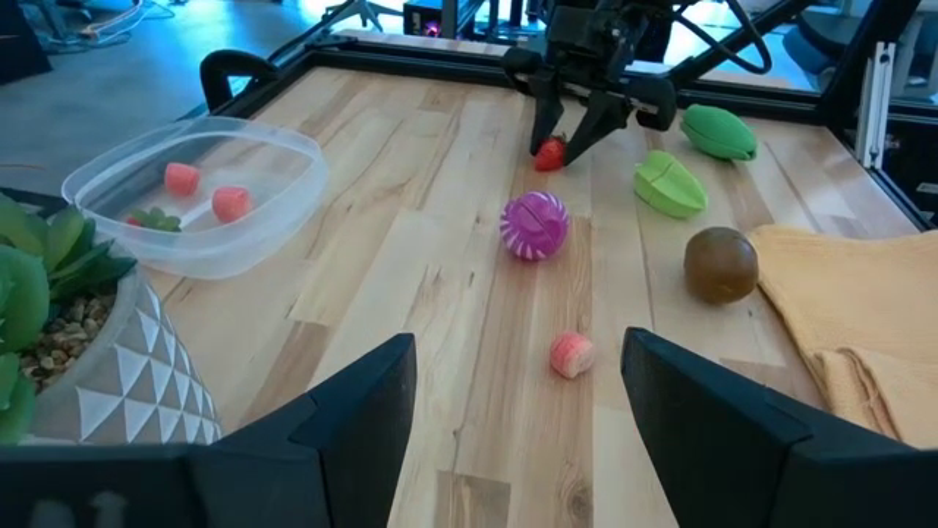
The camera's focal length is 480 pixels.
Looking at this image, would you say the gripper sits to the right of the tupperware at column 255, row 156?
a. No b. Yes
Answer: b. Yes
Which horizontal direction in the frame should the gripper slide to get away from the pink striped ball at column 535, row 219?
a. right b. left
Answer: b. left
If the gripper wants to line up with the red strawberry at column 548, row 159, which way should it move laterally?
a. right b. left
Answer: a. right
